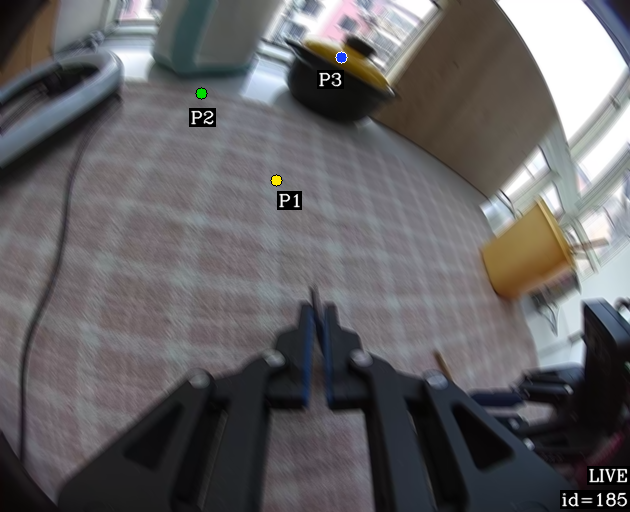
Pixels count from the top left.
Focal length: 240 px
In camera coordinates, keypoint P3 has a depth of 24.0cm.
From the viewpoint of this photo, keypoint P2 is 20.7cm away.
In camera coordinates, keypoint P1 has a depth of 18.8cm.
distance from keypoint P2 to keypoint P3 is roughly 18.0cm
